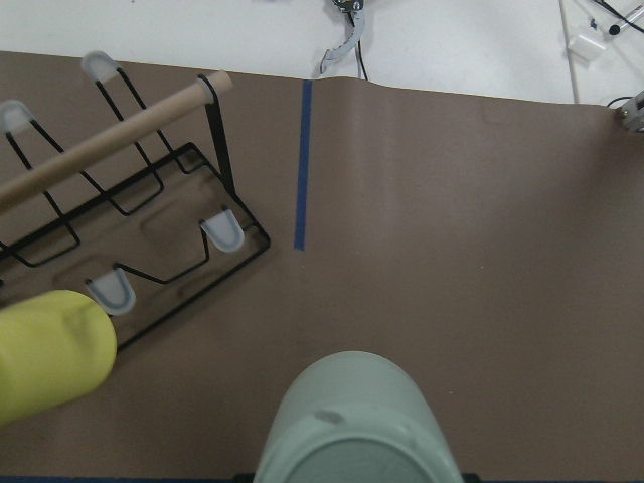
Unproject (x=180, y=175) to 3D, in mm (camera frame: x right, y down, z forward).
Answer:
(-139, -67, 460)

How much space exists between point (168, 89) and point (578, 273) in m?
0.467

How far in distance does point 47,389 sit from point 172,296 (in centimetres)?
15.3

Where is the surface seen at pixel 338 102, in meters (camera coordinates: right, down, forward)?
(0.018, -0.155, 0.510)

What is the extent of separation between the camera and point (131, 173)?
45.6 centimetres

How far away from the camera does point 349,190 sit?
1.575 feet

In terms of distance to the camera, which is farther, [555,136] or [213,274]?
[555,136]

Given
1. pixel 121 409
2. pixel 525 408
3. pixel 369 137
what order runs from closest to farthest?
pixel 121 409, pixel 525 408, pixel 369 137

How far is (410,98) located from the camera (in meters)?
0.524

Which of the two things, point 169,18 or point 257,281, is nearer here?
point 257,281

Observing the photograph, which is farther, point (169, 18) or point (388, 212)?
point (169, 18)

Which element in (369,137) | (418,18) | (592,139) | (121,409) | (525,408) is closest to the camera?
(121,409)

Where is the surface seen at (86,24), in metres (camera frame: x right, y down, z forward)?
(-0.321, -0.298, 0.633)

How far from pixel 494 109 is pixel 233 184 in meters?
0.312

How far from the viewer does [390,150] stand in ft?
1.641

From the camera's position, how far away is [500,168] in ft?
1.673

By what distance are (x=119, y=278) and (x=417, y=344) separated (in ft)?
0.908

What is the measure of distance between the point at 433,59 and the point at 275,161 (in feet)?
1.119

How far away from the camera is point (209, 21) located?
0.659 meters

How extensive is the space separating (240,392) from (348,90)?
0.333 meters

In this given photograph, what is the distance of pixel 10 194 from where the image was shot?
25.8 centimetres

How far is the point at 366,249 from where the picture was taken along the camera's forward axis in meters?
0.463

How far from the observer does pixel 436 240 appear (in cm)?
47.5
